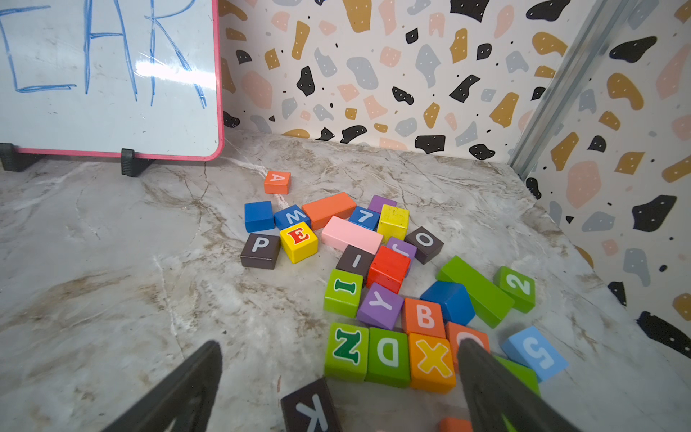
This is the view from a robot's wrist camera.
Operator: how far left-right is the cube located at 349,338 relative to the hand
Robot: right 0.5 cm
Operator: Check the distance from my fingertips to the block located at 493,303.
Robot: 17.2 cm
Operator: What three-part shift, in the hand's frame, reaches the pink-framed whiteboard located at 111,68?
Robot: left 28.2 cm, then up 10.5 cm, then forward 27.3 cm
Operator: what's the forward distance to the cube located at 349,338 from the fingertips along the approach axis
Robot: 5.5 cm
